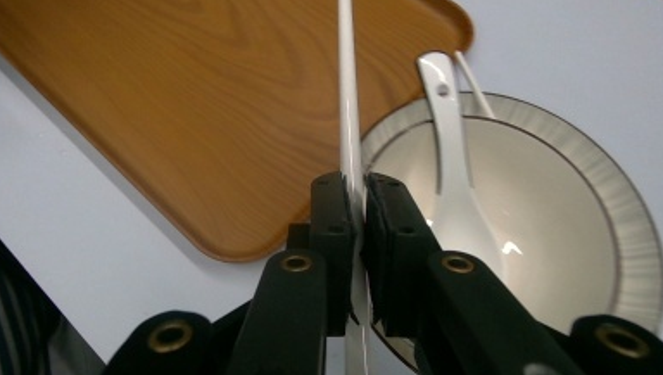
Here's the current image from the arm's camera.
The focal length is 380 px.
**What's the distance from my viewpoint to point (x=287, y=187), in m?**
Approximately 0.236 m.

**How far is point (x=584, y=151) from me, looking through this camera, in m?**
Approximately 0.236 m.

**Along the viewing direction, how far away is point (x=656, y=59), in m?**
Approximately 0.307 m.

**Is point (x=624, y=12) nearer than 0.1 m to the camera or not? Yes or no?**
No.

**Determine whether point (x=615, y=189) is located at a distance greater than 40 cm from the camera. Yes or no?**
No.

